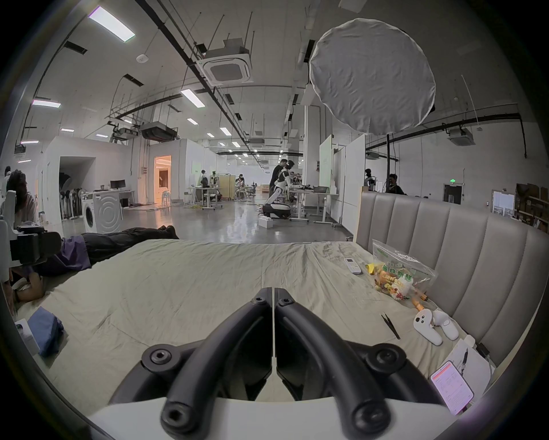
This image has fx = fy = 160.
[INFO] the surface at (192, 128) camera depth: 626 centimeters
[INFO] the surface at (400, 266) distance from viewpoint: 39 centimeters
[INFO] sensor-to-surface at (230, 111) distance: 583 centimeters
[INFO] nearest pick (the surface at (353, 247), the surface at (291, 132)): The surface at (353, 247)
[INFO] camera-to-surface at (247, 293) distance: 51 centimeters
[INFO] measured distance the surface at (192, 128) to the surface at (247, 293): 826 centimeters
[INFO] true distance the surface at (353, 247) to the surface at (400, 266): 56 centimeters
